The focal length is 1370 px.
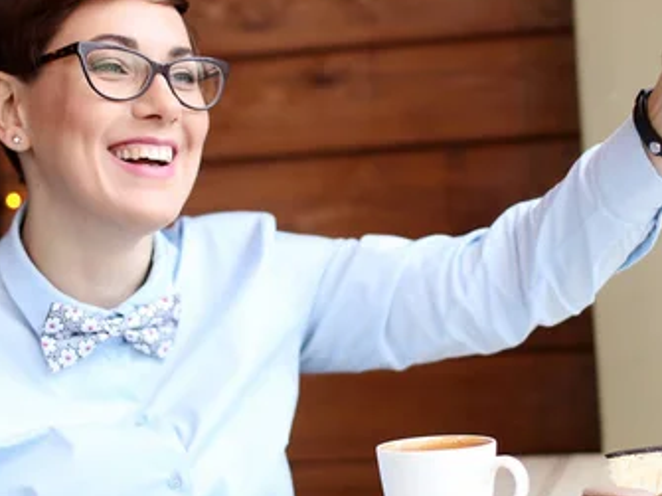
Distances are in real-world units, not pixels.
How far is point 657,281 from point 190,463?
918 mm

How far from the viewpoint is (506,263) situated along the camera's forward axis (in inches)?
64.8

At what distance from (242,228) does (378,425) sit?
0.79 m

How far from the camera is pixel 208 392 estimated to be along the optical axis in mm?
1643

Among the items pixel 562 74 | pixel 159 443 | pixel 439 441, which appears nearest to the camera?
pixel 439 441

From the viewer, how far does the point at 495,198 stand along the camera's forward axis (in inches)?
96.6

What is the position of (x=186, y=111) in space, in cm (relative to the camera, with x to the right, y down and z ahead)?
(-17, -16, 164)

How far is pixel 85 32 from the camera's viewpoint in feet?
5.29

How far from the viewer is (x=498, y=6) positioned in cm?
244

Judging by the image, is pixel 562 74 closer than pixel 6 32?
No

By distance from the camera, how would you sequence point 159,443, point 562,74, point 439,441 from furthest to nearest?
point 562,74 > point 159,443 > point 439,441

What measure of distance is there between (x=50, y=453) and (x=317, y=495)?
1.11 metres

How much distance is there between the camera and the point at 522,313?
166cm

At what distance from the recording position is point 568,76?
2.41 metres

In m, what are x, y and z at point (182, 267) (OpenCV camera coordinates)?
(-0.19, 0.03, 1.76)

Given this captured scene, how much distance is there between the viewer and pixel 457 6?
97.0 inches

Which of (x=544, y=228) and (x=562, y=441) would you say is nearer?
(x=544, y=228)

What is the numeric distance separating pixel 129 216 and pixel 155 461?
282 mm

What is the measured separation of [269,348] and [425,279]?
21 cm

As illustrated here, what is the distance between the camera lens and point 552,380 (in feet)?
8.03

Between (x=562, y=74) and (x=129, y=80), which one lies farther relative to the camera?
(x=562, y=74)

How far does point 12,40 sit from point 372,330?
0.58m

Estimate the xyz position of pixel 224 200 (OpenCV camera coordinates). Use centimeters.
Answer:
(-20, -9, 260)
